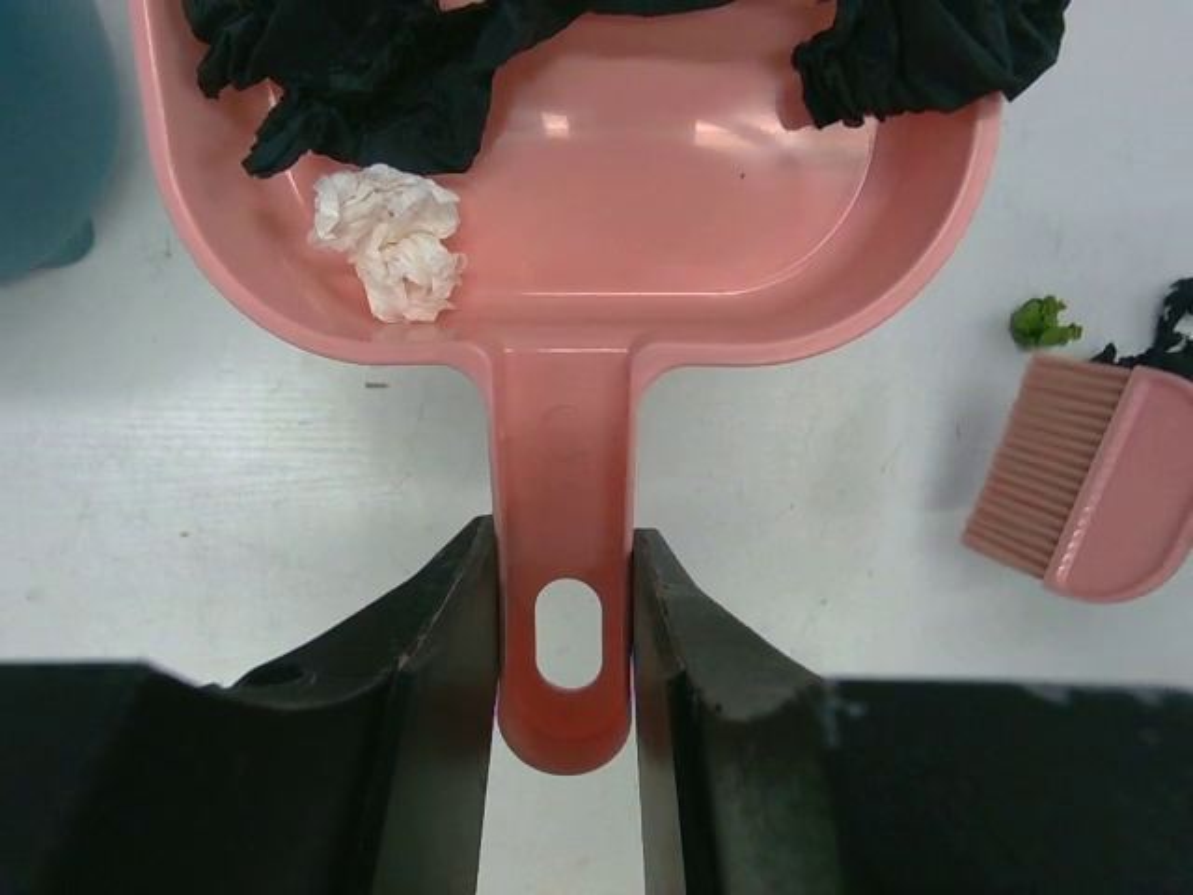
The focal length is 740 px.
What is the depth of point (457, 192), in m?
0.14
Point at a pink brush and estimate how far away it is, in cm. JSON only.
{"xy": [1083, 508], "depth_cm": 36.3}
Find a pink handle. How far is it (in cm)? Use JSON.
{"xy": [562, 405], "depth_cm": 13.2}
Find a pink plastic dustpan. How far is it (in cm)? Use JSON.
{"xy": [664, 219], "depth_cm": 14.2}
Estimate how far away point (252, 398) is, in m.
0.39
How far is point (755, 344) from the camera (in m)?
0.13
